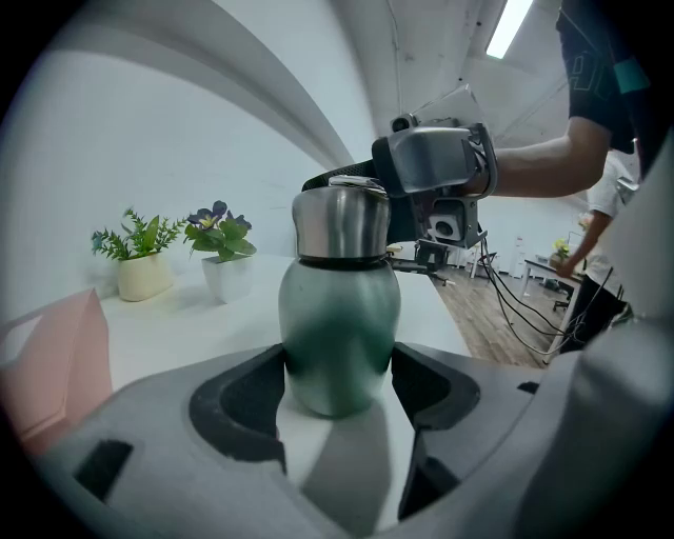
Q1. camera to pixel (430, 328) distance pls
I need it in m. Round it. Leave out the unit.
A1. 0.19

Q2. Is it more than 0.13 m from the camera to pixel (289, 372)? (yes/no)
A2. no

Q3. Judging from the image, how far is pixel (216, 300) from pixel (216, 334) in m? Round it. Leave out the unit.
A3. 0.10

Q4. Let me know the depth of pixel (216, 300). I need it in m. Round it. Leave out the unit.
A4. 0.23

